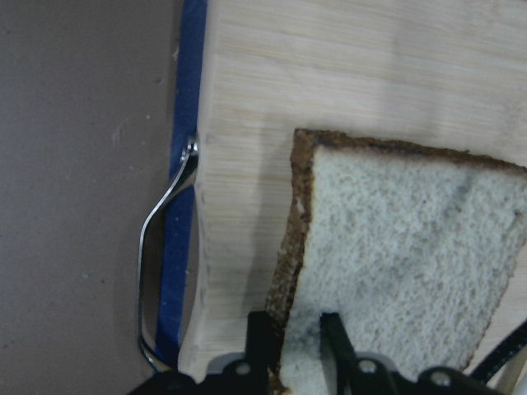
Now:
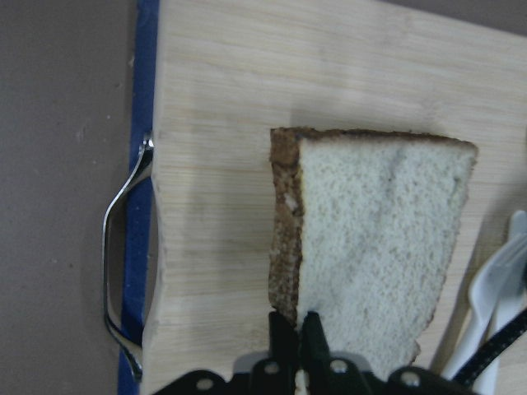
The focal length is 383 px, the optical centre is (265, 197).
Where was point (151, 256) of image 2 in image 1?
[190, 272]
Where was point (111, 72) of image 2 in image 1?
[153, 65]
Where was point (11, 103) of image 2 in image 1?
[41, 100]
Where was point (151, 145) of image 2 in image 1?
[195, 150]
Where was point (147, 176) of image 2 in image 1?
[190, 185]
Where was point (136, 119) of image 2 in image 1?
[179, 120]
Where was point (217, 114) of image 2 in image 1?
[272, 116]
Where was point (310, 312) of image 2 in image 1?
moved
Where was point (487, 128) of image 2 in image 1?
out of view
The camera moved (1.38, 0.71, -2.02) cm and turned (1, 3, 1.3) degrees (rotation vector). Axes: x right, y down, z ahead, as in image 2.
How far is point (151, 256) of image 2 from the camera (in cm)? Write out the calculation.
Same point in image 1: (190, 272)
Lens distortion: small
With the camera's turn undone = (190, 272) rotated by (-1, -3, -1.3) degrees = (170, 282)
Parallax in y = 282 − 256 = 26 px
Pixels from centre = 282 − 197 = 85 px
Depth = (focal length × move down − pixels from centre × move ahead) ÷ parallax = (383 × 0.71 − 85 × (-2.02)) ÷ 26 = (271.93 − (-171.7)) ÷ 26 = 443.63 ÷ 26 = 17.1 cm
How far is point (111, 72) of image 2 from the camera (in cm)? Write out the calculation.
Same point in image 1: (153, 65)
Lens distortion: small
With the camera's turn undone = (153, 65) rotated by (-1, -3, -1.3) degrees = (129, 73)
Parallax in x = 129 − 111 = 18 px
Pixels from centre = 129 − 265 = -136 px
Depth = (focal length × move right − pixels from centre × move ahead) ÷ parallax = (383 × 1.38 − (-136) × (-2.02)) ÷ 18 = (528.54 − 274.72) ÷ 18 = 253.82 ÷ 18 = 14.1 cm
